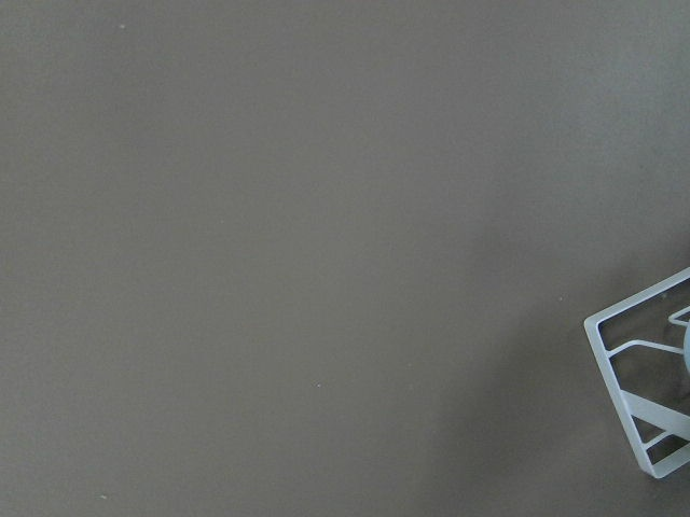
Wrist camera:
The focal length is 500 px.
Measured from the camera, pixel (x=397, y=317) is 346 mm away.
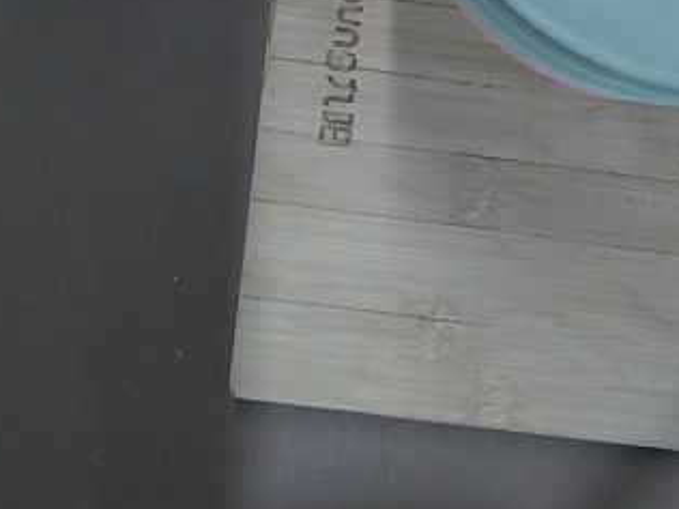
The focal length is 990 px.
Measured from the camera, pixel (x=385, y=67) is 299 mm away.
